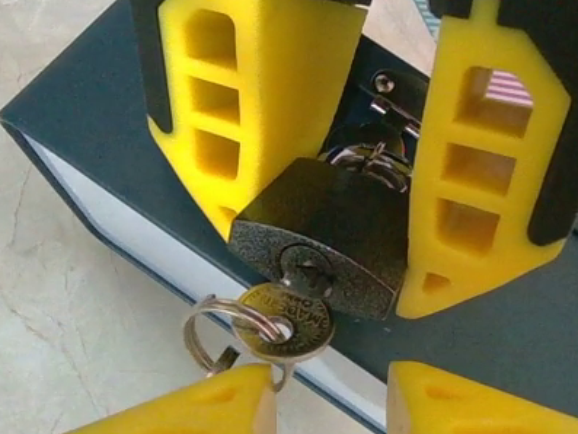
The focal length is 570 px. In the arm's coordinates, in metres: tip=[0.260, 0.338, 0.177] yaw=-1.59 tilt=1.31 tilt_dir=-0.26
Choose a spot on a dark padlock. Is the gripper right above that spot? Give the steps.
Dark padlock: at (322, 242)
Where the gripper would land: below the image
Gap right in the image ≈ -0.009 m
Gap up in the image ≈ 0.021 m
Image right, in the arm's axes = (cos(yaw), sin(yaw)) = (cos(-1.59), sin(-1.59)) = (-0.019, -1.000)
Image up, in the arm's axes = (-sin(yaw), cos(yaw)) = (1.000, -0.019)
Move = gap right × image right + gap up × image up = -0.009 × (-0.019, -1.000) + 0.021 × (1.000, -0.019) = (0.021, 0.009) m
New position = tip + move = (0.260, 0.338) + (0.021, 0.009) = (0.281, 0.347) m
Length of the move = √(0.021² + 0.009²) = 0.023 m
Lined up (within 0.02 m)? 0.023 ≥ 0.02, so no
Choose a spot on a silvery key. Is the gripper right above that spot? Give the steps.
Silvery key: at (289, 322)
Where the gripper would land: below the image
Gap right in the image ≈ 0.001 m
Gap up in the image ≈ 0.018 m
Image right, in the arm's axes = (cos(yaw), sin(yaw)) = (cos(-1.59), sin(-1.59)) = (-0.019, -1.000)
Image up, in the arm's axes = (-sin(yaw), cos(yaw)) = (1.000, -0.019)
Move = gap right × image right + gap up × image up = 0.001 × (-0.019, -1.000) + 0.018 × (1.000, -0.019) = (0.018, -0.001) m
New position = tip + move = (0.260, 0.338) + (0.018, -0.001) = (0.278, 0.337) m
Length of the move = √(0.018² + (-0.001)²) = 0.018 m
Lined up (within 0.02 m)? 0.018 < 0.02, so yes
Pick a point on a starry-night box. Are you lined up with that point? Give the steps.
Starry-night box: at (118, 140)
Where the gripper would land: below the image
Gap right in the image ≈ -0.035 m
Gap up in the image ≈ 0.066 m
Image right, in the arm's axes = (cos(yaw), sin(yaw)) = (cos(-1.59), sin(-1.59)) = (-0.019, -1.000)
Image up, in the arm's axes = (-sin(yaw), cos(yaw)) = (1.000, -0.019)
Move = gap right × image right + gap up × image up = -0.035 × (-0.019, -1.000) + 0.066 × (1.000, -0.019) = (0.067, 0.034) m
New position = tip + move = (0.260, 0.338) + (0.067, 0.034) = (0.327, 0.372) m
Length of the move = √(0.067² + 0.034²) = 0.075 m
Lined up (within 0.02 m)? 0.075 ≥ 0.02, so no
